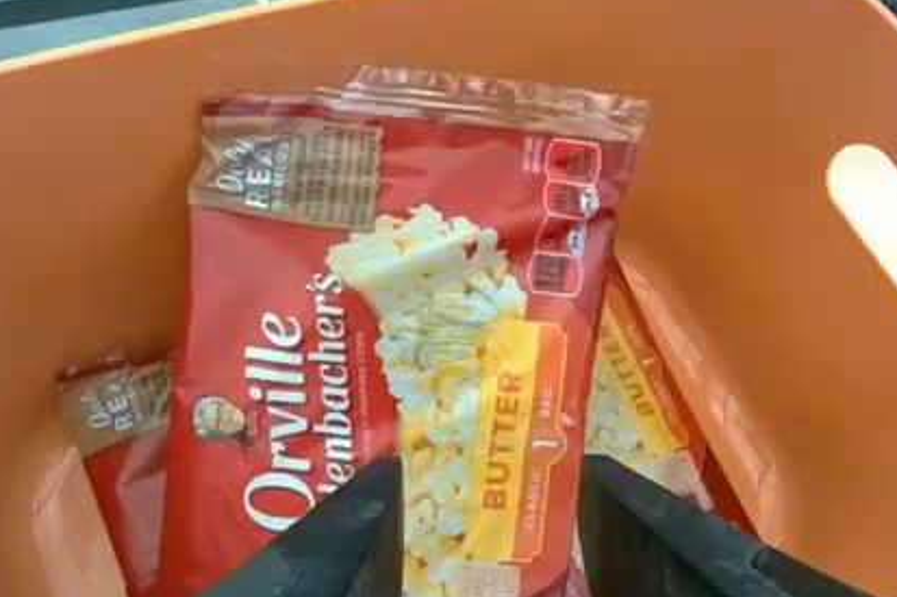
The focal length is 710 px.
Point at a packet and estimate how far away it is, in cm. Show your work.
Position in the image: (407, 196)
Endpoints: (176, 375), (582, 437)
Size in pixels = sqrt((582 - 176)**2 + (437 - 375)**2) = 411 px
Real size ~ 10.2 cm
Distance from the camera = focal length * real size / size in pixels = 710 * 10.2 / 411 = 17.6 cm
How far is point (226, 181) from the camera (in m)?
0.172
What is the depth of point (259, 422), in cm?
17.2
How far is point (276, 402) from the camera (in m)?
0.172
